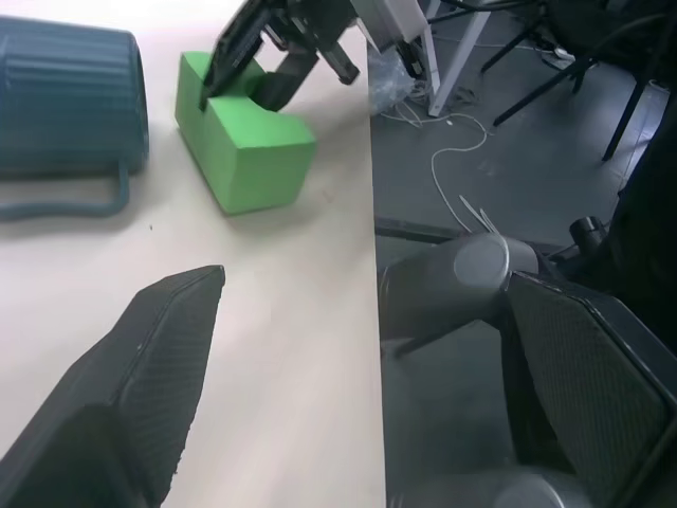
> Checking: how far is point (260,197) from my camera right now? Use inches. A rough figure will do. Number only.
9
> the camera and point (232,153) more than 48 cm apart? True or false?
False.
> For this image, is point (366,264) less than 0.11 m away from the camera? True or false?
False.
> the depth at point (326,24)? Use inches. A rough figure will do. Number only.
9
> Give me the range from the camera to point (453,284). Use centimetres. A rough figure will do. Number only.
43
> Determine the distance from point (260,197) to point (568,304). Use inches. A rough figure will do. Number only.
7
